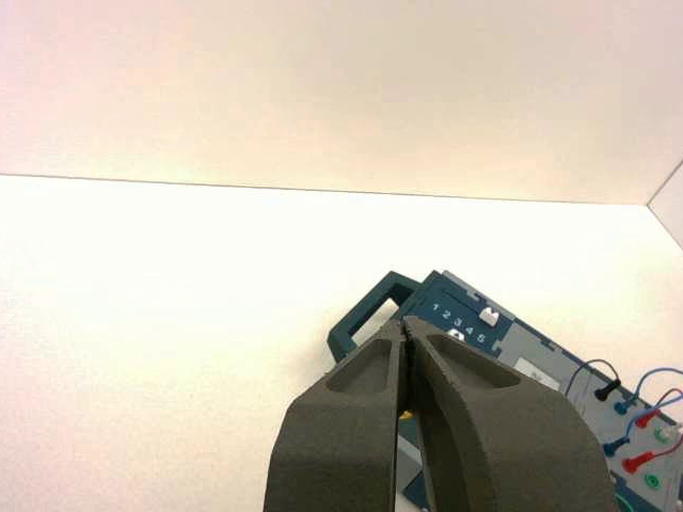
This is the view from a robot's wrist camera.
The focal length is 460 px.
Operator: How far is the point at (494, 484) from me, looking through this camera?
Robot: Along the camera's viewing axis, the point at (494, 484) is 0.067 m out.
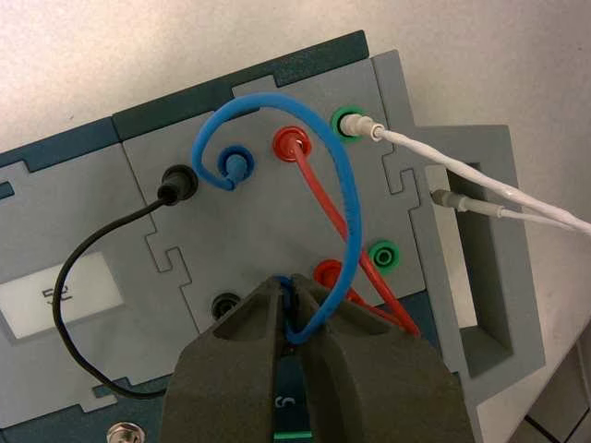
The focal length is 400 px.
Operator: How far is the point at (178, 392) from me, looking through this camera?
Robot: Along the camera's viewing axis, the point at (178, 392) is 0.069 m out.
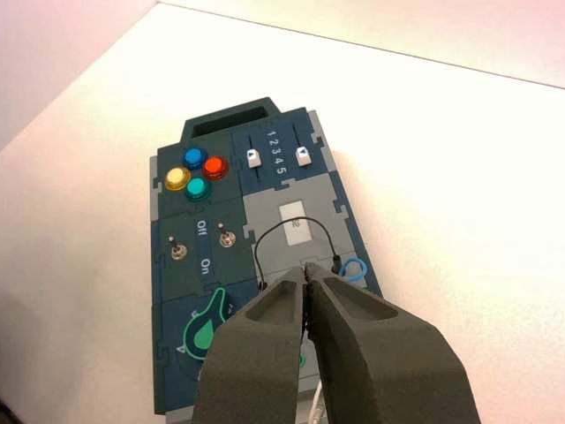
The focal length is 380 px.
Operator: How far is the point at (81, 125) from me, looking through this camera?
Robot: Along the camera's viewing axis, the point at (81, 125) is 0.680 m out.
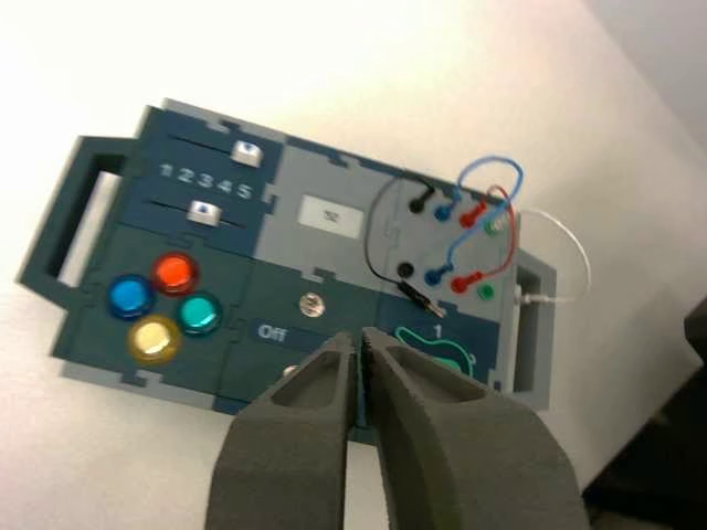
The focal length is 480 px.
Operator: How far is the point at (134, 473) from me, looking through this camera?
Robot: Along the camera's viewing axis, the point at (134, 473) is 0.365 m out.
